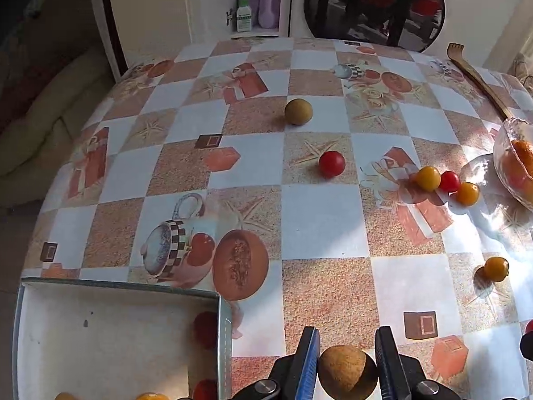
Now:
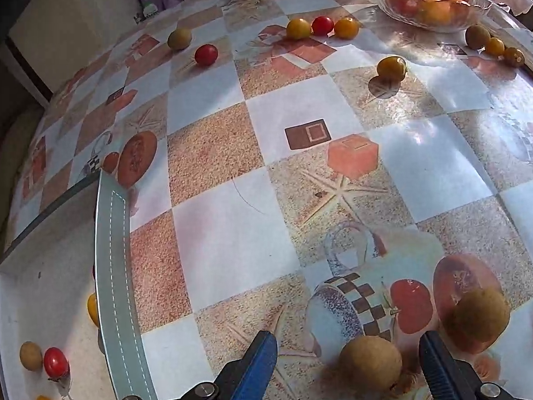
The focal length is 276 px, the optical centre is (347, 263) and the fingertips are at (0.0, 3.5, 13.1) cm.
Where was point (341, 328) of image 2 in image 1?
out of view
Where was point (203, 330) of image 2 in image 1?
out of view
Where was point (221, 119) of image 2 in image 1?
[345, 271]
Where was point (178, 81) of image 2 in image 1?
[293, 178]
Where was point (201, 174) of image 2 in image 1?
[322, 334]
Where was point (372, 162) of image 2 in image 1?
[460, 365]
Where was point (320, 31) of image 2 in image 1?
[445, 186]
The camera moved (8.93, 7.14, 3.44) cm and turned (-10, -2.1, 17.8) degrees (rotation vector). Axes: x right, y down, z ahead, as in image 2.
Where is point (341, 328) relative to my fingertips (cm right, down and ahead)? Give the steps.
Match in image 1: out of view, so can't triangulate
Depth by eye: about 12.9 cm
Right of the camera = (x - centre x) * depth / focal length = (341 - 347) * 12.9 / 276 = -0.3 cm
Down from the camera = (y - centre y) * depth / focal length = (328 - 263) * 12.9 / 276 = 3.0 cm
Offset = (right, down, depth) - fingertips = (-0.3, 3.0, 12.9) - (0.0, 3.5, 13.1) = (-0.3, -0.5, -0.2) cm
Between the fingers? yes
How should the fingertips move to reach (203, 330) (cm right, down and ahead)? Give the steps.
Match in image 1: out of view, so can't triangulate
Depth by eye: about 12.6 cm
Right of the camera: about -7.5 cm
Down from the camera: about 3.5 cm
Offset = (right, down, depth) - fingertips = (-7.5, 3.5, 12.6) - (0.0, 3.5, 13.1) = (-7.5, 0.0, -0.5) cm
Between the fingers? no
